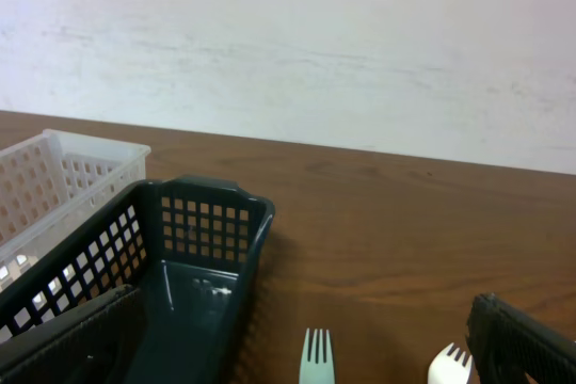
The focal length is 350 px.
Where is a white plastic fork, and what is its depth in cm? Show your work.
Position in the image: (310, 366)
Opposite edges: (302, 356), (332, 356)
Apparent size = 332 - 302 = 30 px
True size ≈ 2.3 cm
Distance = focal length * true size / apparent size = 350 * 2.3 / 30 = 26.8 cm
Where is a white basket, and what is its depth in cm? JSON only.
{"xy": [41, 186], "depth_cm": 35.7}
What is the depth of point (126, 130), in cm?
59.6
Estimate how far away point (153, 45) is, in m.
0.545
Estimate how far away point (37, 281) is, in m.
0.207
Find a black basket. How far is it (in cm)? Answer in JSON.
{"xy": [171, 240], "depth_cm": 32.9}
